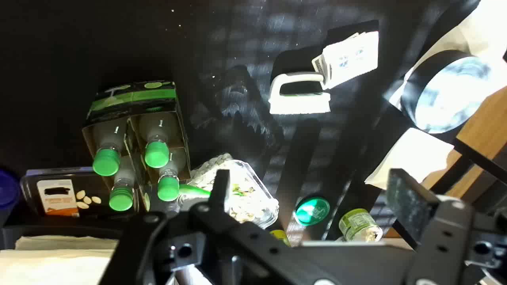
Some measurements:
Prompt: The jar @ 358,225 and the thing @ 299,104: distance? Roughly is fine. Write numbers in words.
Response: Thirty-nine centimetres.

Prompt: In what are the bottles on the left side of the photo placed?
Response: In a bottle carrier

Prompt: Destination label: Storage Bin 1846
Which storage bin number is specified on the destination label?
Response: Storage Bin 1846

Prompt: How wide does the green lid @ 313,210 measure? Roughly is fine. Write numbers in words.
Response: Eight centimetres.

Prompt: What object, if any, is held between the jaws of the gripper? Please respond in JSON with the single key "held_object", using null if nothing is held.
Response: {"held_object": null}

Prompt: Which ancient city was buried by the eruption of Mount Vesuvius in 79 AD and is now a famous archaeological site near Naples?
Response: Pompeii

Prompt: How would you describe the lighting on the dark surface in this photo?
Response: The lighting is uneven, with bright reflections and distinct shadows on the dark surface.

